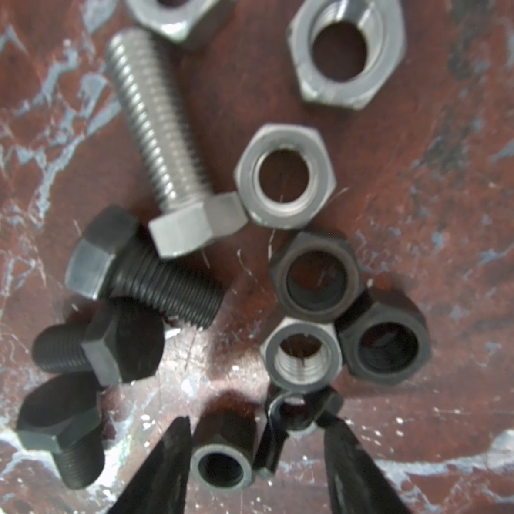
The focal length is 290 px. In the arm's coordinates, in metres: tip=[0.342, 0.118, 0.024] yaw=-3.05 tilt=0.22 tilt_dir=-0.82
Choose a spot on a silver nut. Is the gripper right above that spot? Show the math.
Silver nut: at (376, 17)
Going straight down, the gripper lands at: (256, 394)
Offset right in the image: about 0.028 m
Offset up in the image: about 0.105 m
Image right, in the arm's axes = (cos(yaw), sin(yaw)) = (cos(-3.05), sin(-3.05)) = (-0.996, -0.091)
Image up, in the arm's axes = (-sin(yaw), cos(yaw)) = (0.091, -0.996)
Move = offset right * image right + offset up * image up = 0.028 * (-0.996, -0.091) + 0.105 * (0.091, -0.996) = (-0.018, -0.107) m
New position = tip + move = (0.342, 0.118) + (-0.018, -0.107) = (0.324, 0.011) m
Length of the move = sqrt((-0.018)^2 + (-0.107)^2) = 0.109 m
Lined up (within 0.02 m)? 0.109 >= 0.02, so no
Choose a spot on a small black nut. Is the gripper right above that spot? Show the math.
Small black nut: at (310, 301)
Going straight down, the gripper lands at: (256, 394)
Offset right in the image: about 0.017 m
Offset up in the image: about 0.041 m
Image right, in the arm's axes = (cos(yaw), sin(yaw)) = (cos(-3.05), sin(-3.05)) = (-0.996, -0.091)
Image up, in the arm's axes = (-sin(yaw), cos(yaw)) = (0.091, -0.996)
Move = offset right * image right + offset up * image up = 0.017 * (-0.996, -0.091) + 0.041 * (0.091, -0.996) = (-0.013, -0.042) m
New position = tip + move = (0.342, 0.118) + (-0.013, -0.042) = (0.329, 0.076) m
Length of the move = sqrt((-0.013)^2 + (-0.042)^2) = 0.044 m
Lined up (within 0.02 m)? 0.044 >= 0.02, so no
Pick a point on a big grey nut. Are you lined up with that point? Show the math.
Big grey nut: at (379, 357)
Going straight down, the gripper lands at: (256, 394)
Offset right in the image: about 0.039 m
Offset up in the image: about 0.024 m
Image right, in the arm's axes = (cos(yaw), sin(yaw)) = (cos(-3.05), sin(-3.05)) = (-0.996, -0.091)
Image up, in the arm's axes = (-sin(yaw), cos(yaw)) = (0.091, -0.996)
Move = offset right * image right + offset up * image up = 0.039 * (-0.996, -0.091) + 0.024 * (0.091, -0.996) = (-0.037, -0.027) m
New position = tip + move = (0.342, 0.118) + (-0.037, -0.027) = (0.305, 0.091) m
Length of the move = sqrt((-0.037)^2 + (-0.027)^2) = 0.046 m
Lined up (within 0.02 m)? 0.046 >= 0.02, so no
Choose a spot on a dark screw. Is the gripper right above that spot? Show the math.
Dark screw: at (115, 265)
Going straight down, the gripper lands at: (256, 394)
Offset right in the image: about -0.034 m
Offset up in the image: about 0.052 m
Image right, in the arm's axes = (cos(yaw), sin(yaw)) = (cos(-3.05), sin(-3.05)) = (-0.996, -0.091)
Image up, in the arm's axes = (-sin(yaw), cos(yaw)) = (0.091, -0.996)
Move = offset right * image right + offset up * image up = -0.034 * (-0.996, -0.091) + 0.052 * (0.091, -0.996) = (0.039, -0.049) m
New position = tip + move = (0.342, 0.118) + (0.039, -0.049) = (0.381, 0.069) m
Length of the move = sqrt(0.039^2 + (-0.049)^2) = 0.063 m
Lined up (within 0.02 m)? 0.063 >= 0.02, so no
